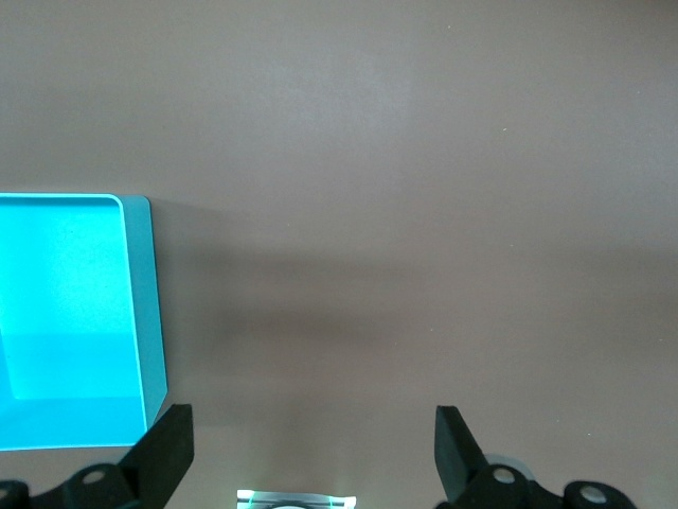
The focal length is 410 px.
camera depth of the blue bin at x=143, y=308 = 51.9 centimetres.
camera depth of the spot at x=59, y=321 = 58.7 centimetres.
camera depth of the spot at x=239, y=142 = 54.7 centimetres.
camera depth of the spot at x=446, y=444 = 13.3 centimetres.
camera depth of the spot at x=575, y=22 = 53.8 centimetres.
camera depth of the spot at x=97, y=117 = 52.8 centimetres.
